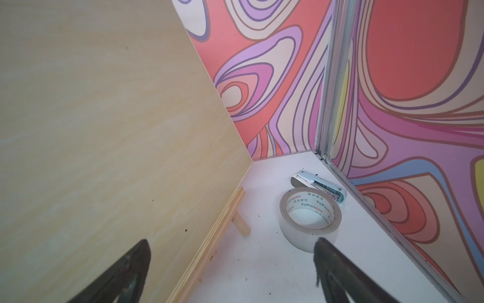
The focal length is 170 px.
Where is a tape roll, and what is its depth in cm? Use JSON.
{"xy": [301, 231], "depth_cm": 26.9}
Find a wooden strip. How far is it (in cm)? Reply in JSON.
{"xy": [182, 292], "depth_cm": 18.4}
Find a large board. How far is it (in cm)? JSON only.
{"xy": [125, 159], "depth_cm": 17.1}
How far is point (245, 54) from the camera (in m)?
0.422
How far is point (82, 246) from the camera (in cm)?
13.6
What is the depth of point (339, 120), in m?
0.457
